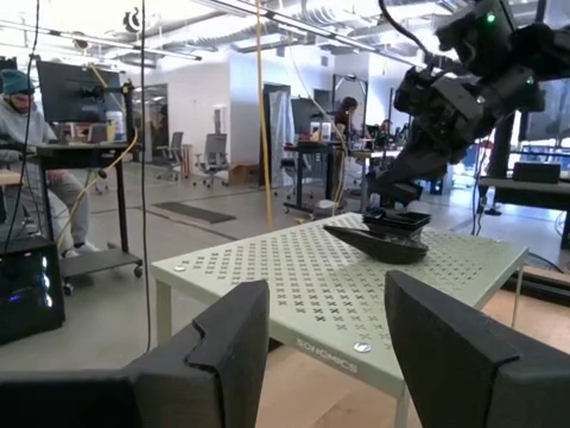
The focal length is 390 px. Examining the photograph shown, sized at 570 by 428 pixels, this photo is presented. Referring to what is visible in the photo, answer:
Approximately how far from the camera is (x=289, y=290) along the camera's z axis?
276 mm

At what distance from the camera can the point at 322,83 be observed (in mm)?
5029

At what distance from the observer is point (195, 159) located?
564.1 cm

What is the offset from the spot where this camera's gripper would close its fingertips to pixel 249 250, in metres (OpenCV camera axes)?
(-0.044, 0.014, 0.255)

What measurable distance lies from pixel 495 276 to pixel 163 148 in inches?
228.39

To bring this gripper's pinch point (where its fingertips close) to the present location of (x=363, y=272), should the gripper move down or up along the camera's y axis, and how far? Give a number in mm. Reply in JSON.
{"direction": "down", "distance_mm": 28}

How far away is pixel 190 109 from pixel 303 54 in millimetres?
1786

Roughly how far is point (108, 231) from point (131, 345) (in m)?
1.807

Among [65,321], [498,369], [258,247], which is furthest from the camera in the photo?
[65,321]

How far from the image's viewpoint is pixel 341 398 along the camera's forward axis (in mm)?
386

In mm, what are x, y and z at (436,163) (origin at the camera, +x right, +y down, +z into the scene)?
(165, -55, 417)

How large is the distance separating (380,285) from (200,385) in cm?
25.4

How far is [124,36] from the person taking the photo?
459.2 cm

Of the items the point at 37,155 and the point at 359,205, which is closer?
the point at 37,155

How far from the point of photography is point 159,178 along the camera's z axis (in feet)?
19.249

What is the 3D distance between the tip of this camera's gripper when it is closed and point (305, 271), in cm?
20.8

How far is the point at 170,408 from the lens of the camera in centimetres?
4.3

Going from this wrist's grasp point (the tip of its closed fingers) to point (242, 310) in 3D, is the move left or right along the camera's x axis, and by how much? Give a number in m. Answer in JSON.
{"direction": "left", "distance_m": 0.020}

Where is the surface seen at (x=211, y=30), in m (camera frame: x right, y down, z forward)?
(-0.941, -2.362, 4.963)

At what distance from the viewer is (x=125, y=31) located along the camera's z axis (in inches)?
180.23

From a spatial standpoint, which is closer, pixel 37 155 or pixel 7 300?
pixel 7 300

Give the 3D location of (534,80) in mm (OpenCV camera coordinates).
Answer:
(280, -149, 425)

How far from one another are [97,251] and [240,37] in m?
3.499

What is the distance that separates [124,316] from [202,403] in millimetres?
2394

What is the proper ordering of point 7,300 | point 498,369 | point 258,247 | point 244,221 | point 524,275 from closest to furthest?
point 498,369 → point 258,247 → point 524,275 → point 7,300 → point 244,221

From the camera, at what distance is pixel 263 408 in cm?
37.3

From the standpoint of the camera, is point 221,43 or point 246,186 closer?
point 221,43
